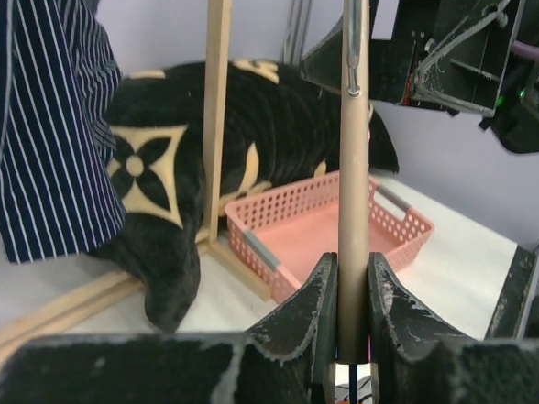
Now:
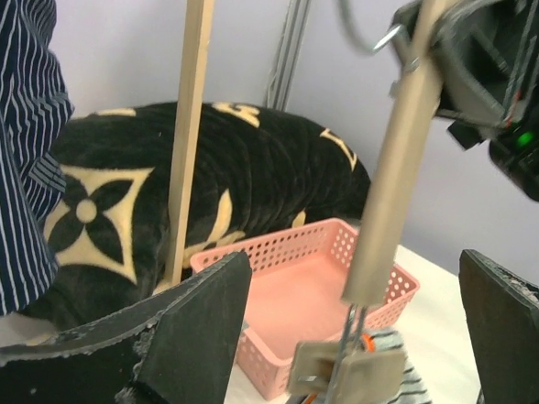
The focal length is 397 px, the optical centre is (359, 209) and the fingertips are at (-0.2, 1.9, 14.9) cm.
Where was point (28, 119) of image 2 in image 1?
[90, 86]
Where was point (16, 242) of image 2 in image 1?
[97, 188]
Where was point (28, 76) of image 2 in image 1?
[87, 48]
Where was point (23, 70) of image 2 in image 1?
[84, 44]
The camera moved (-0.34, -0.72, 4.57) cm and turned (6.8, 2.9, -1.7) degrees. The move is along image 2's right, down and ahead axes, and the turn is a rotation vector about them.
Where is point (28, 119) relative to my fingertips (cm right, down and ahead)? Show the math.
Same point in image 1: (90, 86)
Lens distortion: small
Corrected for the turn = (90, 86) rotated by (-6.8, -2.9, 1.7) degrees = (72, 124)
Disparity in x = 72 - 28 = 44 px
Pixels from centre = 72 - 359 = -287 px
Depth = (focal length × move right - pixels from centre × move ahead) / disparity = (397 × (-0.34) - (-287) × 4.57) / 44 = (-134.98 - (-1311.59)) / 44 = 1176.61 / 44 = 26.7 cm
Right of the camera ≈ -22.5 cm
Down from the camera ≈ -6.1 cm
From the fingertips = (right, down, depth) - fingertips = (-22.5, -6.1, 26.7) - (-0.2, 1.9, 14.9) = (-22.3, -8.0, 11.8) cm
Would the fingertips close on that exact spot? no
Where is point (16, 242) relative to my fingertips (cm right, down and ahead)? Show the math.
Same point in image 1: (97, 188)
Lens distortion: small
Corrected for the turn = (97, 188) rotated by (-6.8, -2.9, 1.7) degrees = (67, 227)
Disparity in x = 67 - 16 = 51 px
Pixels from centre = 67 - 359 = -292 px
Depth = (focal length × move right - pixels from centre × move ahead) / disparity = (397 × (-0.34) - (-292) × 4.57) / 51 = (-134.98 - (-1334.44)) / 51 = 1199.46 / 51 = 23.5 cm
Right of the camera ≈ -20.6 cm
Down from the camera ≈ 2.0 cm
From the fingertips = (right, down, depth) - fingertips = (-20.6, 2.0, 23.5) - (-0.2, 1.9, 14.9) = (-20.4, 0.1, 8.6) cm
Would the fingertips close on that exact spot? no
